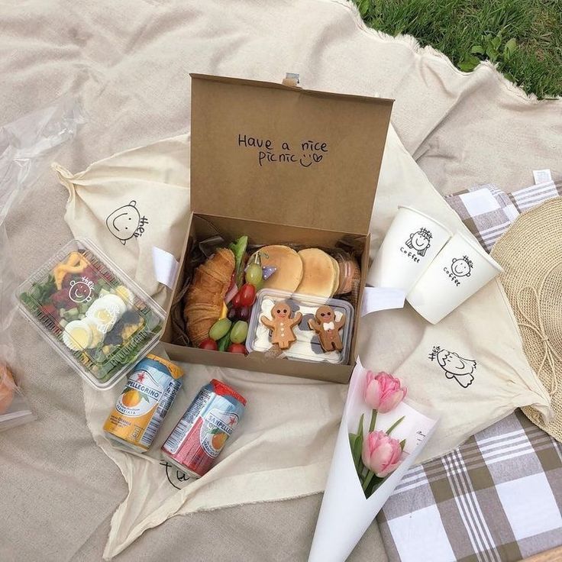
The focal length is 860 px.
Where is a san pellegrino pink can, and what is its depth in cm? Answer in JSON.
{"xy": [204, 428], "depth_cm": 104.5}
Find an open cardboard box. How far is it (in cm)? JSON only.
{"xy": [281, 184], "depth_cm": 111.2}
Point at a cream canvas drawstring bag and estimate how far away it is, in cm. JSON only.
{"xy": [289, 402], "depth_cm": 112.0}
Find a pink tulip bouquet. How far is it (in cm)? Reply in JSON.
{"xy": [378, 443], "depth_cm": 101.9}
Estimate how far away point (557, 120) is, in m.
1.330
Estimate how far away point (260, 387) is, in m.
1.123
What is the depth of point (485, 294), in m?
1.162
